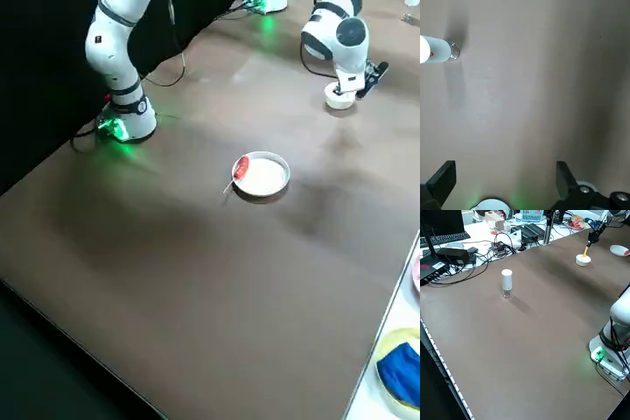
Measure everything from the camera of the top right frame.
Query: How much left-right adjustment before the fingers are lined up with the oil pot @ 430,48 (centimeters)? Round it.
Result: 18 cm to the left.
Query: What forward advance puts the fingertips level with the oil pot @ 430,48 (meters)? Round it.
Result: Approx. 0.22 m.
